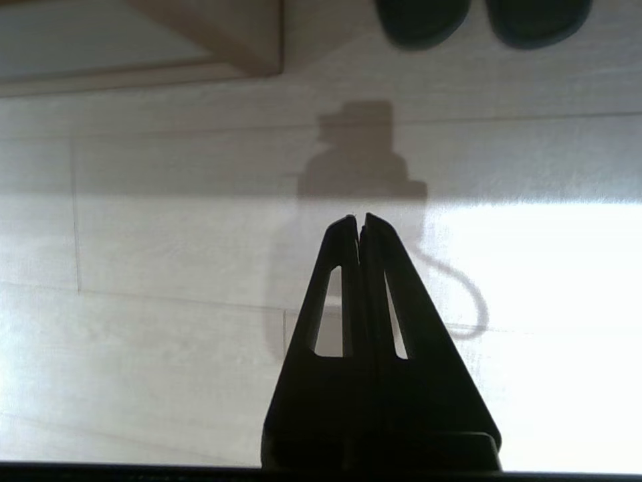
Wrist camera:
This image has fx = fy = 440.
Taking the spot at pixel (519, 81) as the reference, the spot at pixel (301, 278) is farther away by 3.3 in.
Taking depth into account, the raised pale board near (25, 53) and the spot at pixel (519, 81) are 19.7 in apart.
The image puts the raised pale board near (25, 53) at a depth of 18.1 in.
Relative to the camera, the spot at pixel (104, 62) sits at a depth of 16.9 in.
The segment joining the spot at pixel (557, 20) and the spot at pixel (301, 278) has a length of 13.2 in.
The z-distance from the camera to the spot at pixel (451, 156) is 16.2 in.
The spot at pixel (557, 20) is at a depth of 14.5 in.
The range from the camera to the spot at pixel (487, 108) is 15.7 in.
